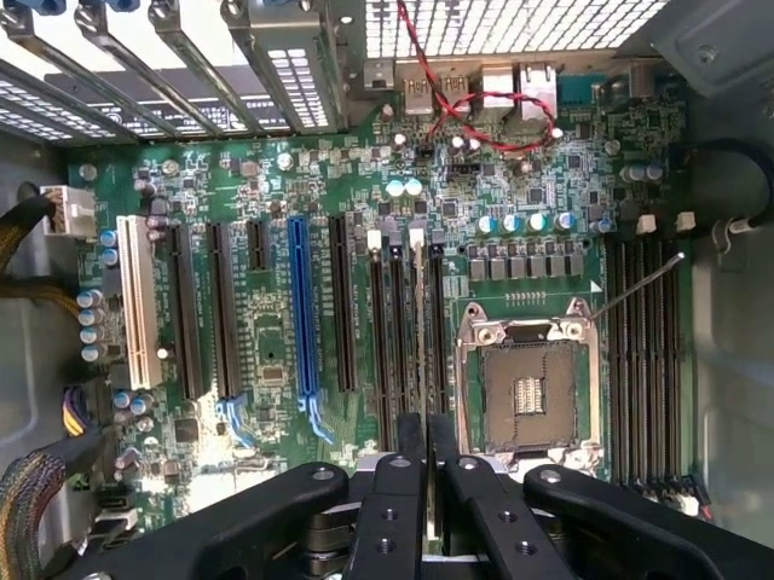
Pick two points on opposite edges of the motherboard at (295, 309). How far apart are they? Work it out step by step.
Physical size ≈ 29.7 cm
Edges: (81, 333), (649, 271)
Apparent size = √((649 − 81)² + (333 − 271)²) = 571 px
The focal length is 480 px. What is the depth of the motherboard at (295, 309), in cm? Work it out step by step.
Depth = focal length × physical size / apparent size = 480 × 29.7 / 571 = 25.0 cm
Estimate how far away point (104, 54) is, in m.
0.150
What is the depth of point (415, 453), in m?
0.119
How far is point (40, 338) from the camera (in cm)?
22.6
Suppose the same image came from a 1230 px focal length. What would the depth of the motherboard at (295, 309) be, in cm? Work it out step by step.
Depth = focal length × physical size / apparent size = 1230 × 29.7 / 571 = 64.0 cm
